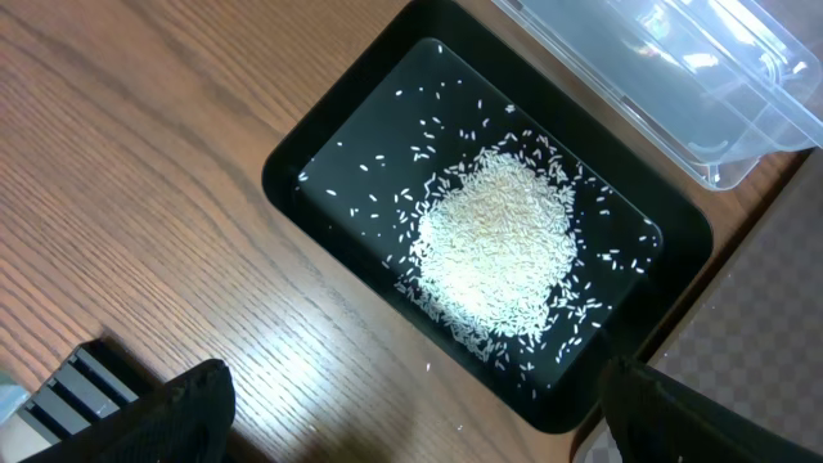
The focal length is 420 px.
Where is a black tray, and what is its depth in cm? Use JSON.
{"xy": [435, 52], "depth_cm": 32.4}
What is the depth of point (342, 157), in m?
0.31
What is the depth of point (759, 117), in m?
0.25
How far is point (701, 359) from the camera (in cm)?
31.4
